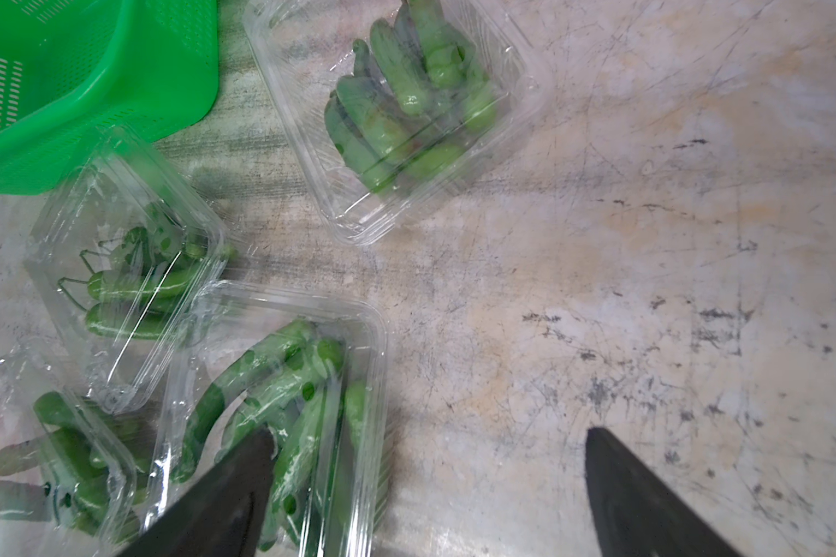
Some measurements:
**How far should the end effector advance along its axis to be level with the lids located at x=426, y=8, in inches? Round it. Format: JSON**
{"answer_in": 8}

